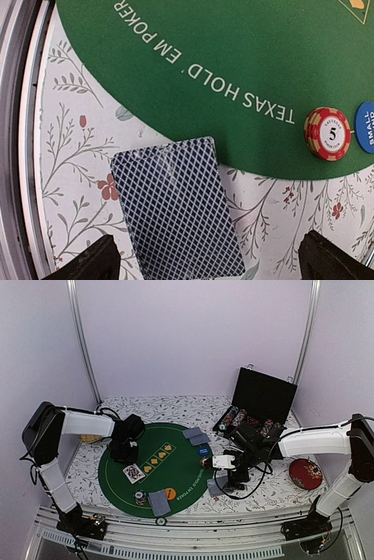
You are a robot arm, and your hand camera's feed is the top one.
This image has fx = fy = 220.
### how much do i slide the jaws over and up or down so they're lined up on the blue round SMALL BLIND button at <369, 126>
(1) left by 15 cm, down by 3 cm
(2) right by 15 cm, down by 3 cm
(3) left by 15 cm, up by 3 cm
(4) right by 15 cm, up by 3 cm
(4) right by 15 cm, up by 3 cm

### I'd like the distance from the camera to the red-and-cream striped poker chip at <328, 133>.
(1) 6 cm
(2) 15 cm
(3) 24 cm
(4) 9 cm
(2) 15 cm

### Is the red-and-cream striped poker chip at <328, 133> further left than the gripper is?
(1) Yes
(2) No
(2) No

